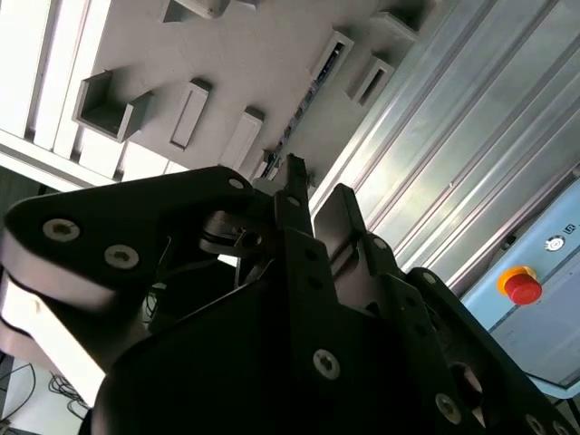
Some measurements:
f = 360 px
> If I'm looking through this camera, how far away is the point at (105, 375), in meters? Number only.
0.062
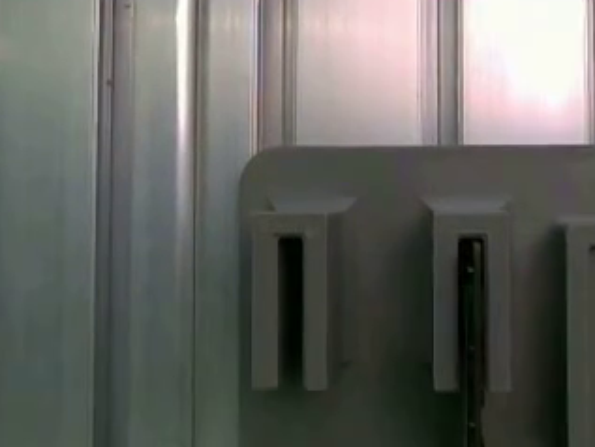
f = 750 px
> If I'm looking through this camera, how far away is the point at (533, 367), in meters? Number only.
0.164
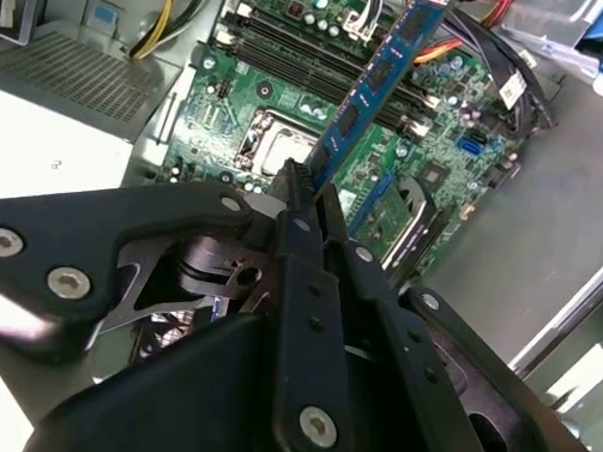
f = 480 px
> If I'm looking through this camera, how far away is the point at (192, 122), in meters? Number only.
0.344
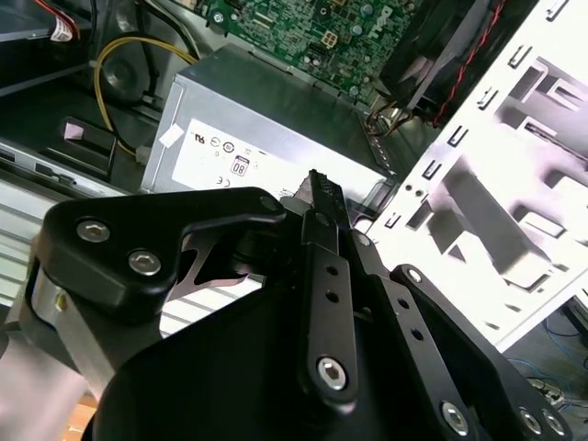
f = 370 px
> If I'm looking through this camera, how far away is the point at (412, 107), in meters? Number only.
0.194
